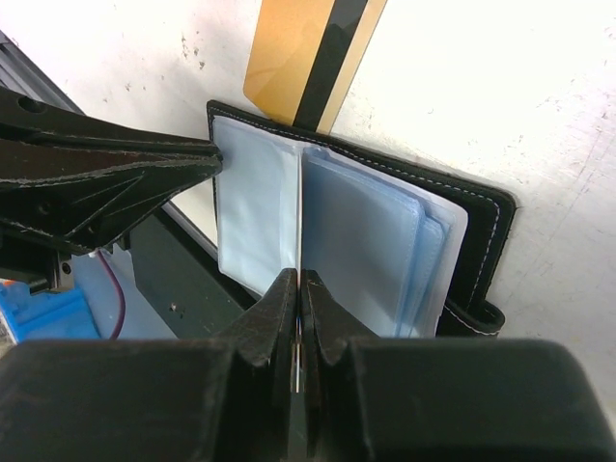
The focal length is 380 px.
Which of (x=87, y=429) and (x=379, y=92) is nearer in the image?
(x=87, y=429)

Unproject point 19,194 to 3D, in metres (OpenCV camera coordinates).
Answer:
(-0.119, -0.015, 0.154)

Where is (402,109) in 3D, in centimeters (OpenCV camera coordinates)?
(3.2, -4.1, 12.8)

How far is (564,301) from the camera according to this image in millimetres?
114

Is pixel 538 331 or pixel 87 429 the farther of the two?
pixel 538 331

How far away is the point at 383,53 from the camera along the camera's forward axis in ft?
0.412

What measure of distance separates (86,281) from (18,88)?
12.21 inches

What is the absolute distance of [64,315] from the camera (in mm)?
678

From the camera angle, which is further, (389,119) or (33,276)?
(33,276)

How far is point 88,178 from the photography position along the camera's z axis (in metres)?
0.155

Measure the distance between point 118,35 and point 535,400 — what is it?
0.299 m

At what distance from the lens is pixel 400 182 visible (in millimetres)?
132

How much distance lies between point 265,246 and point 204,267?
0.106 m

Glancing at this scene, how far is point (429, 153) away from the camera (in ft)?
0.418

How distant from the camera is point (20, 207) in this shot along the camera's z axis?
154mm

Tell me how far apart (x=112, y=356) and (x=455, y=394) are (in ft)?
0.094

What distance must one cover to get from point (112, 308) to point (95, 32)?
1.384 ft

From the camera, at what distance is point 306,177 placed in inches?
6.37

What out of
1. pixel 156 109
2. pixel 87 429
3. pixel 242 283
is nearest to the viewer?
pixel 87 429

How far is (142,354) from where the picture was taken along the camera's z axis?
0.032 meters

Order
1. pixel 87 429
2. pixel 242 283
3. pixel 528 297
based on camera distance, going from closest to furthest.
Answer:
1. pixel 87 429
2. pixel 528 297
3. pixel 242 283

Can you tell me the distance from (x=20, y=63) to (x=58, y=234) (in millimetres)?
411

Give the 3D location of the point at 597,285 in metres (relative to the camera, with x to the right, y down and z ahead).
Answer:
(0.082, 0.016, 0.106)
